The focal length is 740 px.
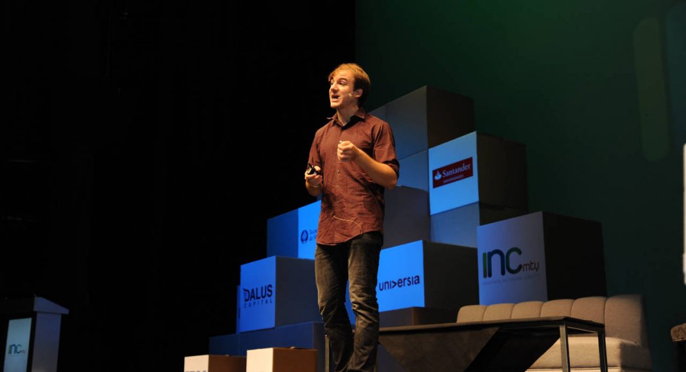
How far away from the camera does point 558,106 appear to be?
4.29 metres

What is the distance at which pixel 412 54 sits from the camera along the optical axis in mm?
5512

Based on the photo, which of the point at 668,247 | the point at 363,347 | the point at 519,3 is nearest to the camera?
the point at 363,347

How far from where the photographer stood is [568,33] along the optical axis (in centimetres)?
429

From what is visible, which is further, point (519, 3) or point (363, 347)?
point (519, 3)

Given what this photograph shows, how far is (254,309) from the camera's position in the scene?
4289 mm

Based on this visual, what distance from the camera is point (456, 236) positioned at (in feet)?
13.1

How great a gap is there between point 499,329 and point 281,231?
310cm

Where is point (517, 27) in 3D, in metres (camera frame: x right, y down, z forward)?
(1.09, -1.00, 4.62)

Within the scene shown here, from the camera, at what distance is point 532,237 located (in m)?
3.38

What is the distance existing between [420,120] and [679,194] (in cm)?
144

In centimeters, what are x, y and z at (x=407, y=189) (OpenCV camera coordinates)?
(36, 2, 414)

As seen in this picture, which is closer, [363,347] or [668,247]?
[363,347]

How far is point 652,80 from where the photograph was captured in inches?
149

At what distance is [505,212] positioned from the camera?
13.0ft

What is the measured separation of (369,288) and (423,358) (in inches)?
11.9

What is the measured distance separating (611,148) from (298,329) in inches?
75.7

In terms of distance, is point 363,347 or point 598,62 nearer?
point 363,347

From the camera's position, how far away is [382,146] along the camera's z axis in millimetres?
2053

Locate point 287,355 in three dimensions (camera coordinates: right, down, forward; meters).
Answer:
(-0.16, 0.50, 2.16)

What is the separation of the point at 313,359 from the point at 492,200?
1.93 m

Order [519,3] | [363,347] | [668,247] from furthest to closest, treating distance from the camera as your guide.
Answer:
1. [519,3]
2. [668,247]
3. [363,347]

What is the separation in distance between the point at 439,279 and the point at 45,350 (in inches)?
80.6
